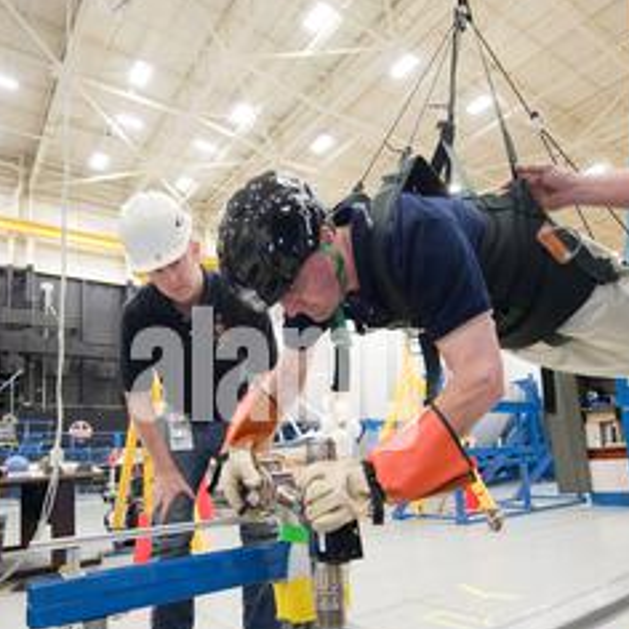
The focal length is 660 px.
From the image, the width of the black helmet located at [270, 235] is estimated at 25 cm.
The white hard hat has a width of 23 cm.
Side to side, the width of the work glove located at [334, 494] is about 14 cm.
